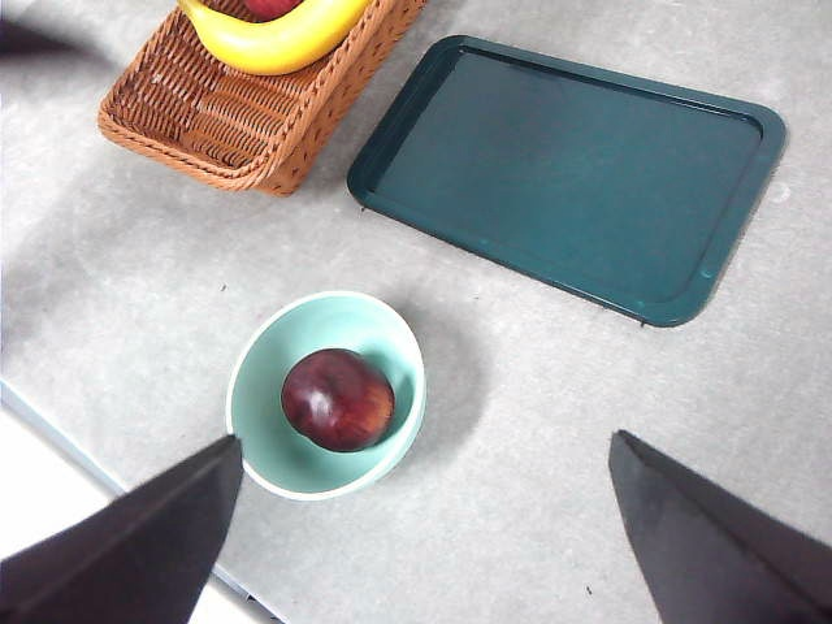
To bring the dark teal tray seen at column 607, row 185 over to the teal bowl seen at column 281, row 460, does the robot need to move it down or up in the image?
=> down
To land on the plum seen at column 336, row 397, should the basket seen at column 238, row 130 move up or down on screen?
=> down
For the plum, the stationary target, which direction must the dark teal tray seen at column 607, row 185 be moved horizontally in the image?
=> left
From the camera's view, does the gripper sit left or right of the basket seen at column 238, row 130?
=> right
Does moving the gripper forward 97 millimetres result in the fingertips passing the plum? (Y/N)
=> N.
